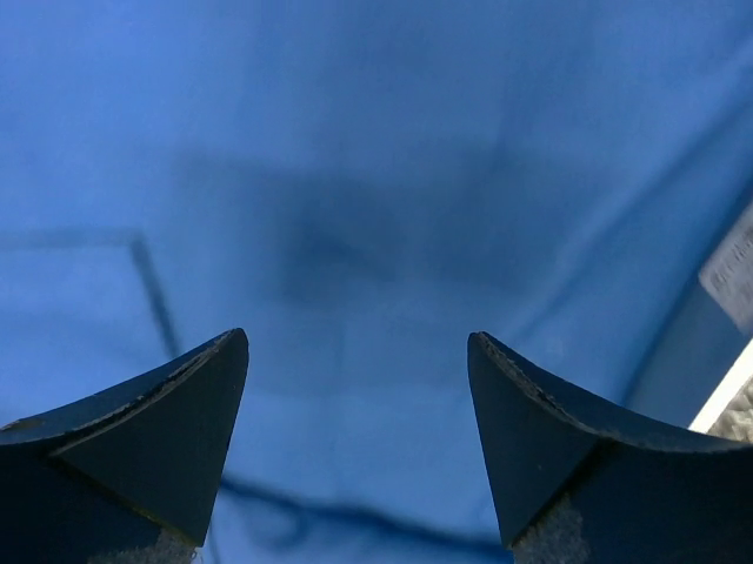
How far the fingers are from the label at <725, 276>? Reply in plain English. Distance is 13.3 centimeters.
